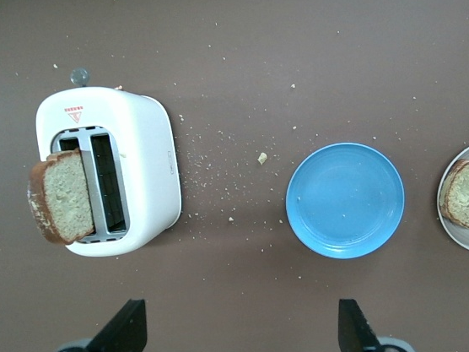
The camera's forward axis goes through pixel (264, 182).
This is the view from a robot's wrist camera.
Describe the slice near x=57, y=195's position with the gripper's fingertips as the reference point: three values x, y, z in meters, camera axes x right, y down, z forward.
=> (-0.224, -0.048, 0.204)
